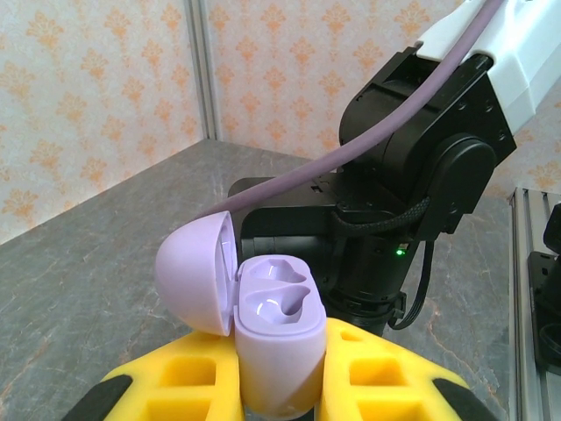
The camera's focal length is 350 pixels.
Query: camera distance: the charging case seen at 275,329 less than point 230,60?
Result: yep
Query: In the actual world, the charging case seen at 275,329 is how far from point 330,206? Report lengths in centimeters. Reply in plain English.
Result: That's roughly 11.7 cm.
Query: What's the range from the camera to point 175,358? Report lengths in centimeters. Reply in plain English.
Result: Roughly 6.7 cm from the viewpoint.
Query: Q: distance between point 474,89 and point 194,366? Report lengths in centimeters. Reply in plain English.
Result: approx 16.0 cm
